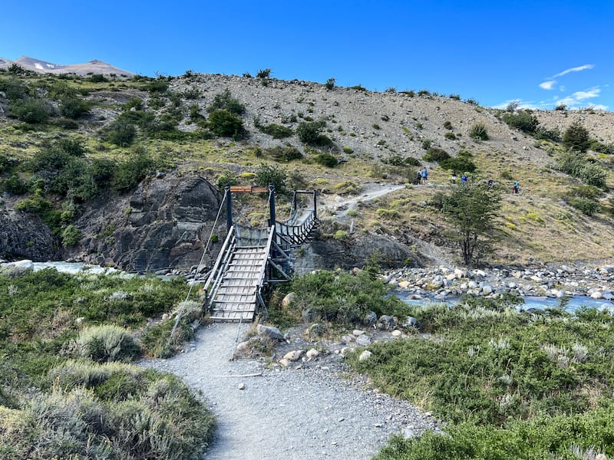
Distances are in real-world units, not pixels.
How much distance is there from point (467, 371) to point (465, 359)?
30 centimetres

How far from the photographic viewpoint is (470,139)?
1781 inches

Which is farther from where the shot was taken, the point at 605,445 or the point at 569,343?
the point at 569,343

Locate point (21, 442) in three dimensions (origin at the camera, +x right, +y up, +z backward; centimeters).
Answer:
(-247, -184, -291)

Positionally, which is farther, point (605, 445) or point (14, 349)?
point (14, 349)

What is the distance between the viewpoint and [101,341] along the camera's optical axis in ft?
22.3

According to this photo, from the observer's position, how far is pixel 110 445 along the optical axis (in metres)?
3.49

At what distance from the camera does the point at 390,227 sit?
20438 mm

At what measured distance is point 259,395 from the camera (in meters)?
5.61

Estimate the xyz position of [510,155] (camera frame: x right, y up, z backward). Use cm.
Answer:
(2495, 920, -4144)

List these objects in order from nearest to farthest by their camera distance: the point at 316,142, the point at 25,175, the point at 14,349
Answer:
the point at 14,349
the point at 25,175
the point at 316,142

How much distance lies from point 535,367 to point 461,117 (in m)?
52.6

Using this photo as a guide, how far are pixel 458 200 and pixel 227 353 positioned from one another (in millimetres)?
17137

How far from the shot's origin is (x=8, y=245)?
1677 centimetres

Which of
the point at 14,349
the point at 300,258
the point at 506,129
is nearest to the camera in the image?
the point at 14,349

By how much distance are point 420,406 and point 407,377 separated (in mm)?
649

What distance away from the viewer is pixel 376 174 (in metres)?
31.1

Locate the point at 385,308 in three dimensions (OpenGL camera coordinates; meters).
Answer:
(2.27, -2.27, -9.71)

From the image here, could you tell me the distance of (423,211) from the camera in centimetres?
2291

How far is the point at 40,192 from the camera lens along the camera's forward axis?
64.7 ft

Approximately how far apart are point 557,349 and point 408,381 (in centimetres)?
330

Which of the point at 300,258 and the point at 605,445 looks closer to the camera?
the point at 605,445

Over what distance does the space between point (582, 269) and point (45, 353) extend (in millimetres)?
23600
